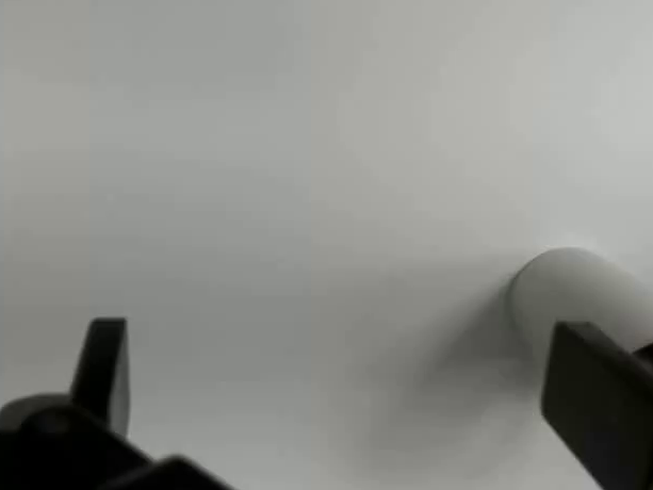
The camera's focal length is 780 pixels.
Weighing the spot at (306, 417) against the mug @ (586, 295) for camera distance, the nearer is the mug @ (586, 295).
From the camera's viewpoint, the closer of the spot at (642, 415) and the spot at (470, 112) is the spot at (642, 415).
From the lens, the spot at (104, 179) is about 19 inches away.
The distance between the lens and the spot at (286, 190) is 19 inches.
